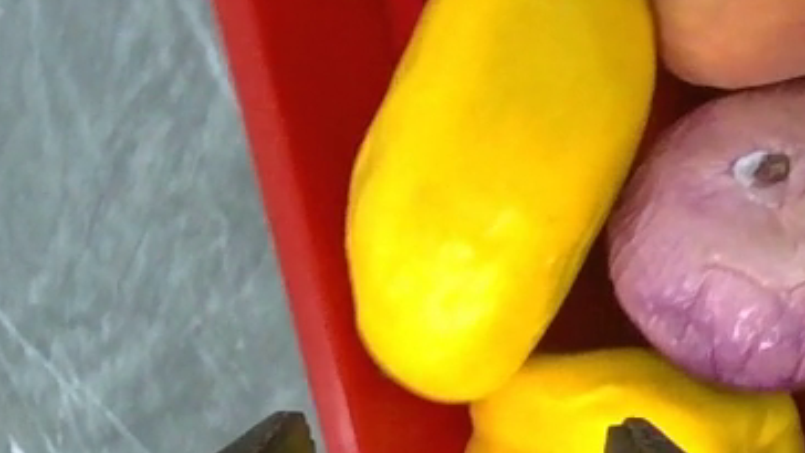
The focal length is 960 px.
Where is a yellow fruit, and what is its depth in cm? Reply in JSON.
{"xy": [505, 131], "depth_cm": 20.6}
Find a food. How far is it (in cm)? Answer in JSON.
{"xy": [777, 230], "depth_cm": 19.6}
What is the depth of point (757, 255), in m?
0.197
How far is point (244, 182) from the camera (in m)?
0.356
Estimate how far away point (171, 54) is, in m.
0.361
